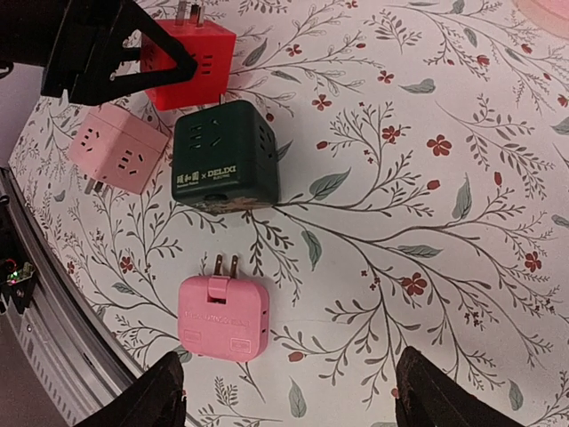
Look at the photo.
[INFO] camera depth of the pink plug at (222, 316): 19 cm
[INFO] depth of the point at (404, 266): 18 cm
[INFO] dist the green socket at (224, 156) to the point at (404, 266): 13 cm
